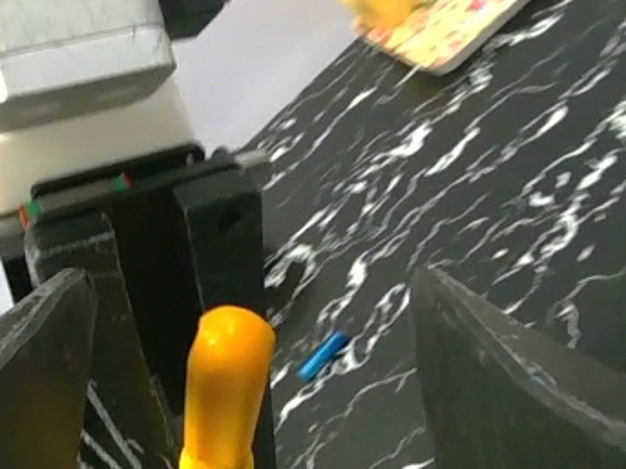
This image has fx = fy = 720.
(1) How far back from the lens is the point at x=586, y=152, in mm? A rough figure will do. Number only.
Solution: 507
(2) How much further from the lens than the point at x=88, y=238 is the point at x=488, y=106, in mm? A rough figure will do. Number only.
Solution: 434
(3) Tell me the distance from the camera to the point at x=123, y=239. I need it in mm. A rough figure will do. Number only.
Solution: 191
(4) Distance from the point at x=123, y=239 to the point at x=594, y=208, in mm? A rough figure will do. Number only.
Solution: 367
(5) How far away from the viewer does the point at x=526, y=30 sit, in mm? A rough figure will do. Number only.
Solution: 640
